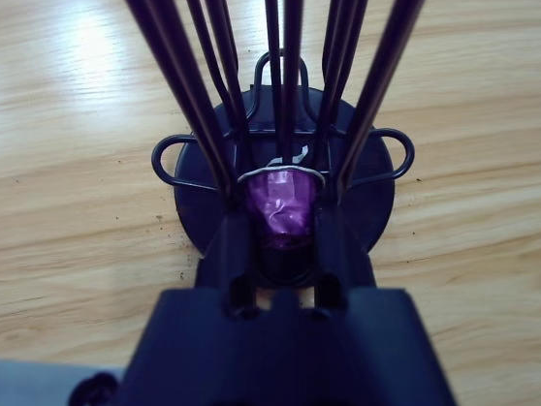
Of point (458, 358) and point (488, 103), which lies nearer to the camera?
Point (458, 358), it seems.
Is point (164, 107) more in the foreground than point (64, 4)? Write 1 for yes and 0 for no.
1
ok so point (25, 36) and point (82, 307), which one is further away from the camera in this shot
Point (25, 36) is deeper.
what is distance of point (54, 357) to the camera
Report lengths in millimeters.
Depth: 128 mm.
